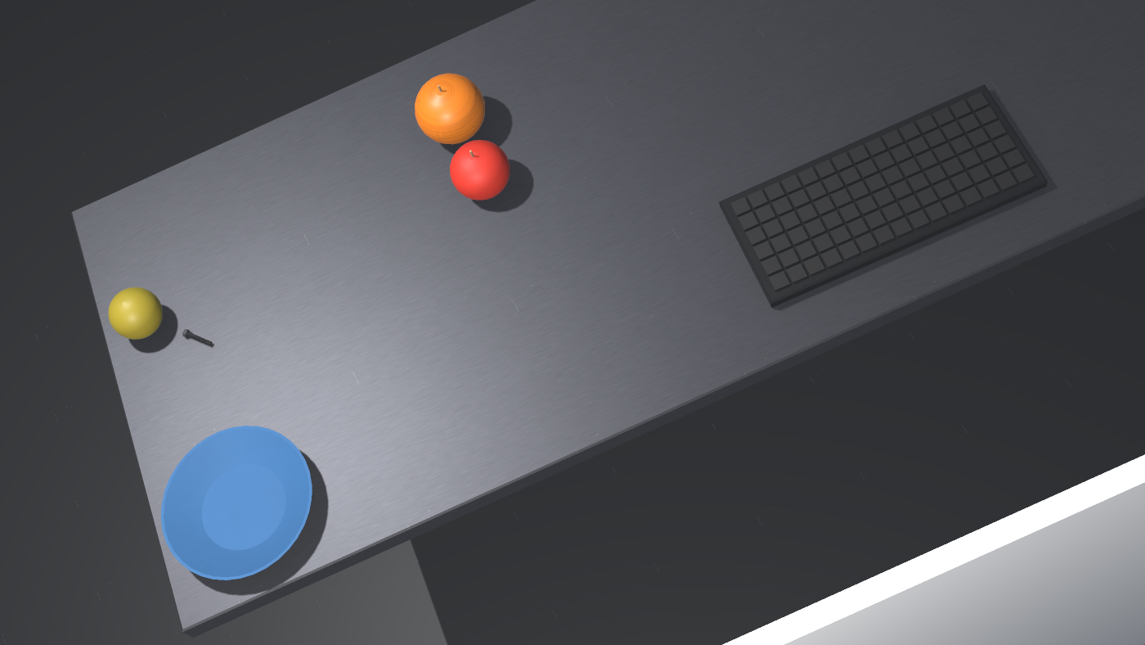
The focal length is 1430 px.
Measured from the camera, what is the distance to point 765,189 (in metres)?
1.475

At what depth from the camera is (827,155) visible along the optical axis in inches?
58.30

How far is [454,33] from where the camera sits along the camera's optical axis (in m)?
2.739

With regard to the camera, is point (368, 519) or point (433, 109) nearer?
point (368, 519)

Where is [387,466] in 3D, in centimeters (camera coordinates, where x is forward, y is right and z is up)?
(145.0, -18.8, -14.7)

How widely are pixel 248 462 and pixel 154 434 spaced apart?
0.389ft

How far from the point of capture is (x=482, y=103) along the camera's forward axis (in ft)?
5.107

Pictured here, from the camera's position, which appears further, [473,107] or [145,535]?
[145,535]

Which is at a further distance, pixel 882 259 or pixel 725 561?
pixel 725 561

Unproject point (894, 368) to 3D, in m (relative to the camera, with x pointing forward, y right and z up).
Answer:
(2.296, 0.518, -0.074)

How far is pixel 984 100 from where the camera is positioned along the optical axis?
1.468 m

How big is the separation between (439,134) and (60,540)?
131.0 centimetres

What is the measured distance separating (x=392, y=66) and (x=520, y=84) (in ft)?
0.520

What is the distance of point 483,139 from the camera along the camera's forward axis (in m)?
1.588

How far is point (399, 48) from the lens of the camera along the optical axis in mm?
2750

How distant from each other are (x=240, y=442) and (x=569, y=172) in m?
0.451

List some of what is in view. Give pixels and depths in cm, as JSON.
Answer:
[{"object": "keyboard", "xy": [881, 195], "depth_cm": 144.7}]

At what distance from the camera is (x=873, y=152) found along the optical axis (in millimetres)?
1468
